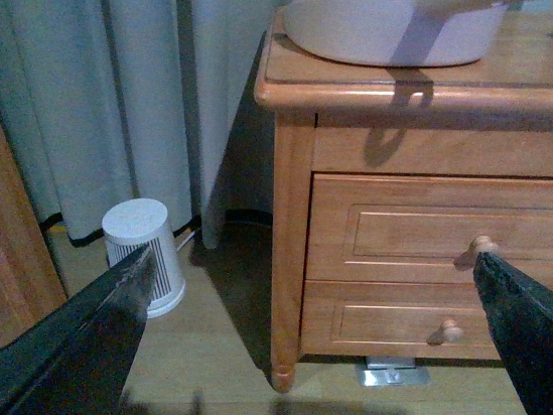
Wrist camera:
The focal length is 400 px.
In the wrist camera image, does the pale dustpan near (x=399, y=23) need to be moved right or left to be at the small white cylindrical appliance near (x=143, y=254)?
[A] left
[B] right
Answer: A
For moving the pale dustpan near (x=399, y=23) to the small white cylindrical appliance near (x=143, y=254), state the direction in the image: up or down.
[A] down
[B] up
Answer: A
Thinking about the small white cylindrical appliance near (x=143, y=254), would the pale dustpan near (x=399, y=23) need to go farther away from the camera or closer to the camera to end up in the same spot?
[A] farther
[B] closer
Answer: B
